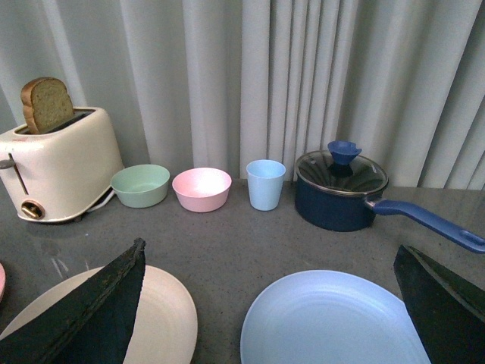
the light blue plate @ (315, 316) L/R of the fingertips - right
approach-axis distance from the jaw tips to the cream plate @ (164, 337) - 14.0 cm
shift to point the gripper at the cream plate @ (164, 337) - 10.1 cm left / 26.2 cm down
vertical TCP jog to the light blue plate @ (315, 316) in wrist frame - 27.1 cm down
gripper advance to level with the light blue plate @ (315, 316) - 17.6 cm
